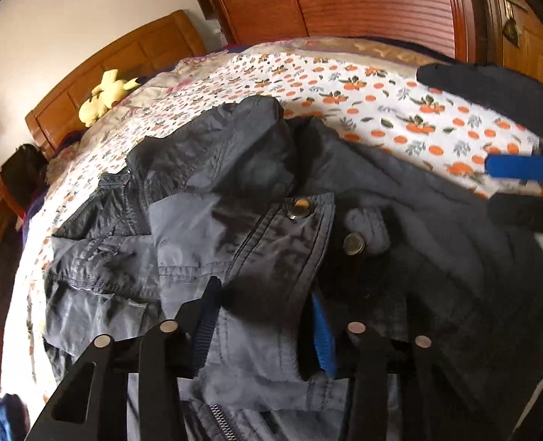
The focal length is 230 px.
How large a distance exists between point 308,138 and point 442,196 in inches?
6.80

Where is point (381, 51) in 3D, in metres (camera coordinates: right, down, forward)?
(0.287, -0.435, 0.424)

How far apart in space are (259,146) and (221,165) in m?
0.05

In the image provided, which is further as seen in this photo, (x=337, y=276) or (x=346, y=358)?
(x=337, y=276)

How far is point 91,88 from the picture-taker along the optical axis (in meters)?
1.05

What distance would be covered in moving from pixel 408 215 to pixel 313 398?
13.9 centimetres

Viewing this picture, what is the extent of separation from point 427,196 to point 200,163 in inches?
11.79

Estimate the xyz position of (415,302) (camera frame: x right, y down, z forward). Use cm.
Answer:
(9.0, 5.0, 11.7)

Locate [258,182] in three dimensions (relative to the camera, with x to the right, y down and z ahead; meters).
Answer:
(-0.013, -0.038, 0.226)

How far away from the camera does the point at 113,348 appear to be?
0.186 ft

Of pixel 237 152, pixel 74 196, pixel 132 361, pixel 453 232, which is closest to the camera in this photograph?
pixel 132 361

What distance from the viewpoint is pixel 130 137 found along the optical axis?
2.073ft

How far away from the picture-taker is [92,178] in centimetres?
53.4

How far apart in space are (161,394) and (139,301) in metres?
0.18

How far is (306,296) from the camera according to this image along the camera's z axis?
103 millimetres

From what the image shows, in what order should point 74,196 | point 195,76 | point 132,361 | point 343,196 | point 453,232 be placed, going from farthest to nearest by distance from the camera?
point 195,76, point 74,196, point 343,196, point 453,232, point 132,361

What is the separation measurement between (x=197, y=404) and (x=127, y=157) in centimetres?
42.9

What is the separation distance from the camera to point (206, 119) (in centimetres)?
40.6

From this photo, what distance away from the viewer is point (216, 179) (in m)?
0.23

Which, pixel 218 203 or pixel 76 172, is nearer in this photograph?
pixel 218 203

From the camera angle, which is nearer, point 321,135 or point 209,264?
point 209,264

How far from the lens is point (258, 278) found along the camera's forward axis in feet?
0.39

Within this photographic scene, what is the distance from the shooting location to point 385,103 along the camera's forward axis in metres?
0.32
